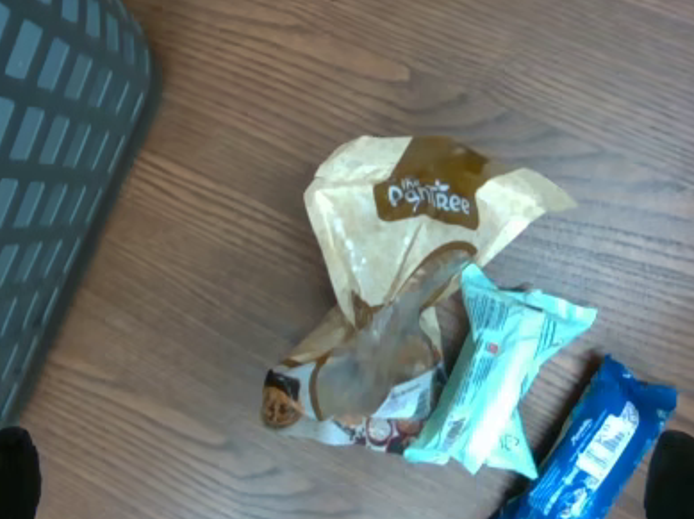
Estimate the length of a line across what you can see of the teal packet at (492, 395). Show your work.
True size ≈ 11.2 cm
Endpoints: (466, 467), (530, 291)
Apparent size = √((530 − 466)² + (467 − 291)²) = 187 px
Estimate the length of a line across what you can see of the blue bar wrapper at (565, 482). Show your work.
True size ≈ 4.3 cm
Endpoints: (543, 466), (605, 511)
Apparent size = √((605 − 543)² + (511 − 466)²) = 77 px
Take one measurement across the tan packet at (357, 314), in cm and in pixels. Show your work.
True size ≈ 18.6 cm
Endpoints: (280, 429), (470, 151)
Apparent size = √((470 − 280)² + (429 − 151)²) = 337 px
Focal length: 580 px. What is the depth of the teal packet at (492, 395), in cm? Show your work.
Distance = focal length × true size ÷ apparent size = 580 × 11.2 ÷ 187 = 34.7 cm
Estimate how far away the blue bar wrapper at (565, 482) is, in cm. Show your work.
Distance = focal length × true size ÷ apparent size = 580 × 4.3 ÷ 77 = 32.4 cm
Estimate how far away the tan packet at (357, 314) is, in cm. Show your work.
Distance = focal length × true size ÷ apparent size = 580 × 18.6 ÷ 337 = 32.0 cm
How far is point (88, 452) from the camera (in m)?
0.429
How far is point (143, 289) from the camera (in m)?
0.417
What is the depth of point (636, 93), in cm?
36.1
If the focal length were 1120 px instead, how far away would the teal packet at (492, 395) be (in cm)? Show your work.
Distance = focal length × true size ÷ apparent size = 1120 × 11.2 ÷ 187 = 67.1 cm
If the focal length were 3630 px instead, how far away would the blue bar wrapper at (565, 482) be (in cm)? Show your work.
Distance = focal length × true size ÷ apparent size = 3630 × 4.3 ÷ 77 = 202.7 cm
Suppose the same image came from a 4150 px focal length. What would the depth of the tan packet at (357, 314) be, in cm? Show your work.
Distance = focal length × true size ÷ apparent size = 4150 × 18.6 ÷ 337 = 229.1 cm
